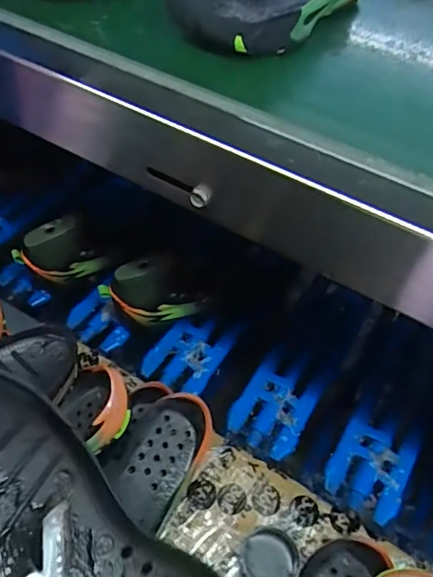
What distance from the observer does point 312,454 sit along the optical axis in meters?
0.859

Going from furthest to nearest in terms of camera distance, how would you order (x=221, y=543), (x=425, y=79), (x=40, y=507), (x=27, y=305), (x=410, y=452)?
(x=27, y=305) → (x=410, y=452) → (x=221, y=543) → (x=425, y=79) → (x=40, y=507)

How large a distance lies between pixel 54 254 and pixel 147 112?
0.385m

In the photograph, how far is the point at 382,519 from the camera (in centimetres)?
62.1

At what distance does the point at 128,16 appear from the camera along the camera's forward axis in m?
0.465

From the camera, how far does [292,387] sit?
0.707 metres

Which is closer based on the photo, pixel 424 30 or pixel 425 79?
pixel 425 79

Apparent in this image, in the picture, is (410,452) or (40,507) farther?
(410,452)

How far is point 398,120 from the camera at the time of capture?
408mm

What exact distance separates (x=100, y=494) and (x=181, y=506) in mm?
300

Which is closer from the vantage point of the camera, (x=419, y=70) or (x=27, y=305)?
(x=419, y=70)

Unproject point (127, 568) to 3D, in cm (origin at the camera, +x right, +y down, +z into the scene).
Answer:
(-5.4, 16.7, 29.6)

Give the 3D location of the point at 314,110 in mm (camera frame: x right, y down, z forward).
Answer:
(78, -143, 413)

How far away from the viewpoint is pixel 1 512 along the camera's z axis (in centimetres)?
26.8

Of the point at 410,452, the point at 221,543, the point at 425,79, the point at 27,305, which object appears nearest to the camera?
the point at 425,79

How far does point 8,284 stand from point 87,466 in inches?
22.14

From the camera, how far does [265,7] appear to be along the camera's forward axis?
471 millimetres

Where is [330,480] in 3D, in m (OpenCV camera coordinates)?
(0.141, 0.243, 0.647)

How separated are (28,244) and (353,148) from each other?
46.7 centimetres

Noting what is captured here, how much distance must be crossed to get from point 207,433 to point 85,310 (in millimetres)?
304

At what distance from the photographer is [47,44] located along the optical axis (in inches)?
17.13

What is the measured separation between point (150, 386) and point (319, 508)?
0.237 m

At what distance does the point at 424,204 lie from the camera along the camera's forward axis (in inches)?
13.24
